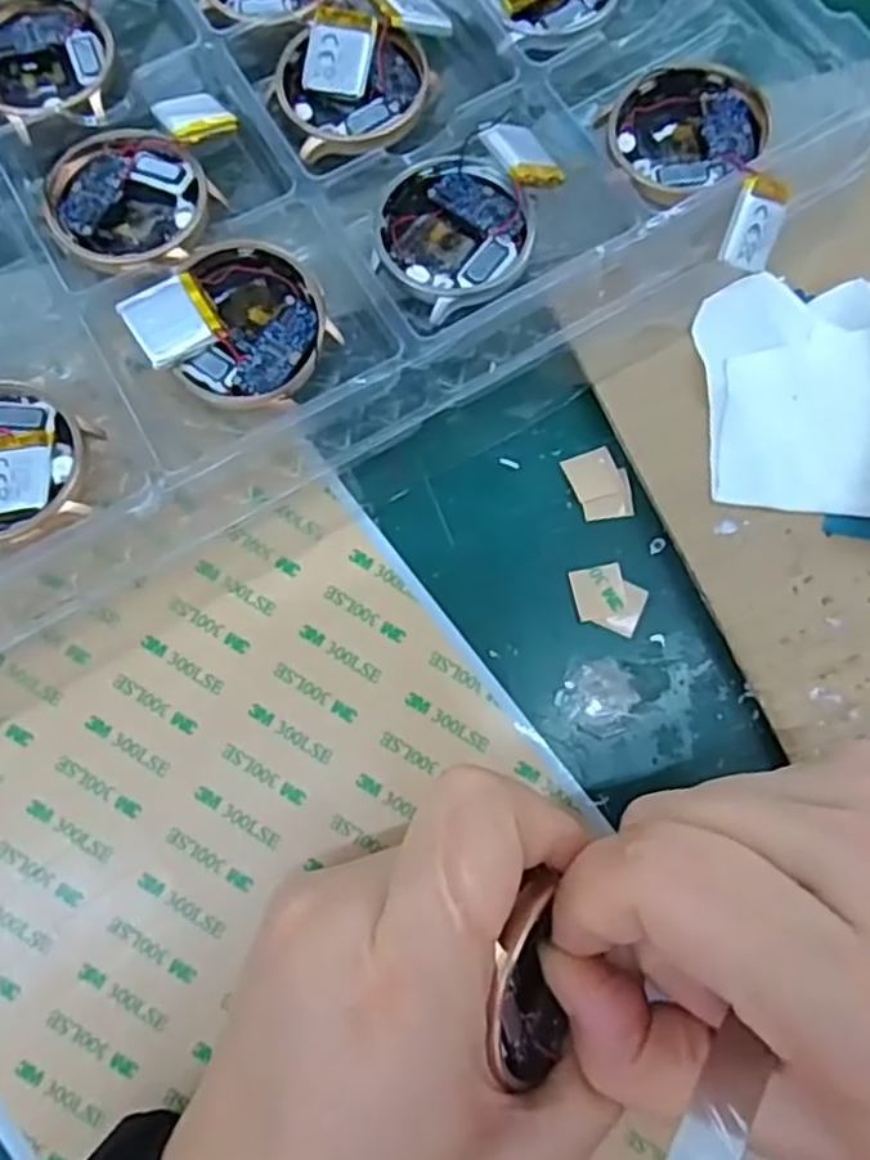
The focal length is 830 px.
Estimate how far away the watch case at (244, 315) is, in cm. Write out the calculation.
Edges: (153, 368), (312, 277)
Physical size ≈ 4.8 cm
Size in the image = √((312 − 153)² + (368 − 277)²) = 183 px
Depth = focal length × physical size / size in the image = 830 × 4.8 / 183 = 21.8 cm
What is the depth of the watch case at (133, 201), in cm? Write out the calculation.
Edges: (44, 199), (223, 201)
Physical size ≈ 5.1 cm
Size in the image = √((223 − 44)² + (201 − 199)²) = 179 px
Depth = focal length × physical size / size in the image = 830 × 5.1 / 179 = 23.6 cm
